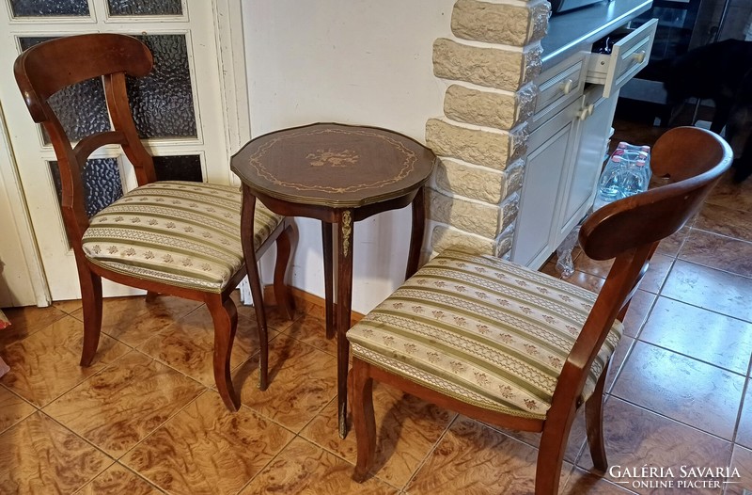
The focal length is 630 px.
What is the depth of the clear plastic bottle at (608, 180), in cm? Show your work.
Opposite edges: (614, 155), (601, 208)
Physical size ≈ 24.8 cm
Size in pixels = sqrt((614 - 601)^2 + (208 - 155)^2) = 55 px
Depth = focal length * physical size / size in pixels = 630 * 24.8 / 55 = 284.1 cm
